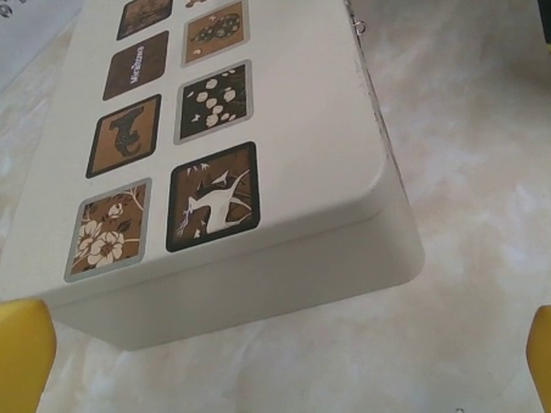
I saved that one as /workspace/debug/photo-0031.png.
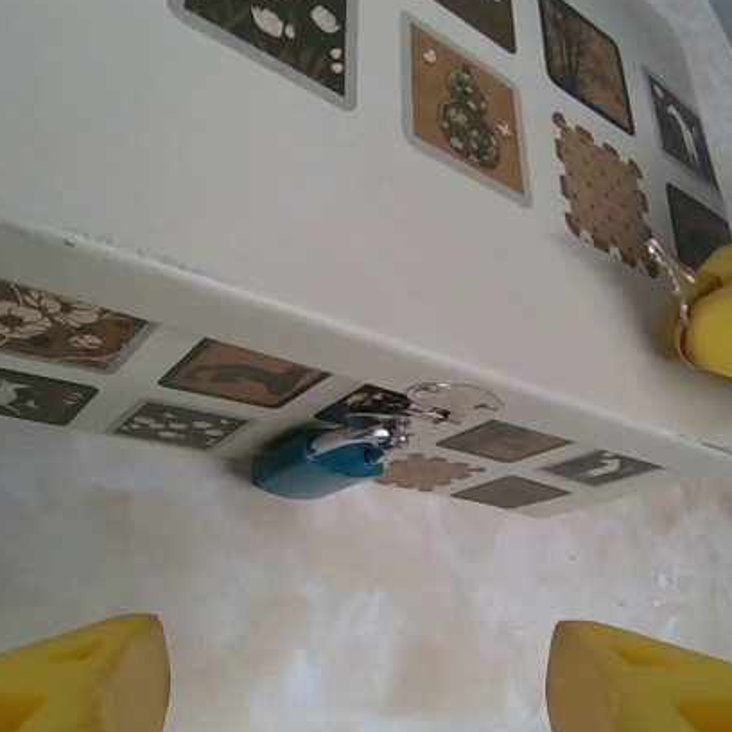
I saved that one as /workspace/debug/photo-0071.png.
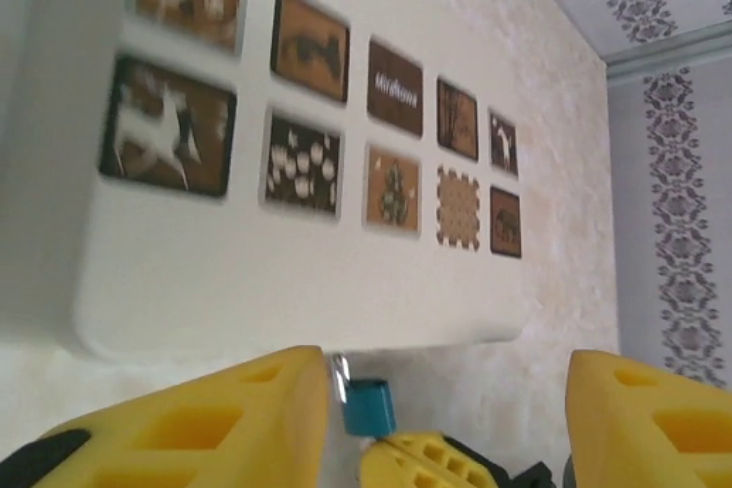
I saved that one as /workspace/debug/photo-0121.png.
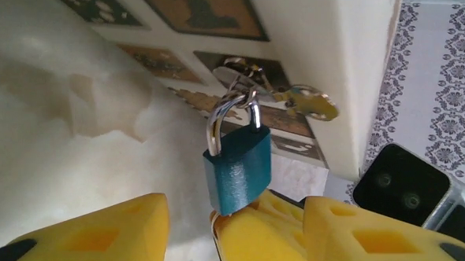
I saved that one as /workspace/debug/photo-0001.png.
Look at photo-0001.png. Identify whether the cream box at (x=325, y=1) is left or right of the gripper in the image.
right

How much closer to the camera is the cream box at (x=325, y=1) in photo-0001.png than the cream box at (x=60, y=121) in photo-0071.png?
4.8 centimetres

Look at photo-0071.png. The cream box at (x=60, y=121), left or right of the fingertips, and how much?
4.2 centimetres to the left

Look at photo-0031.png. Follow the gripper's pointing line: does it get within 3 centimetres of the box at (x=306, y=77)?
yes

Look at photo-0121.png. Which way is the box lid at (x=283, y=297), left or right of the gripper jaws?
left

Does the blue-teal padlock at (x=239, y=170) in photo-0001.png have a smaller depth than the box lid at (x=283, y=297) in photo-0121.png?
yes

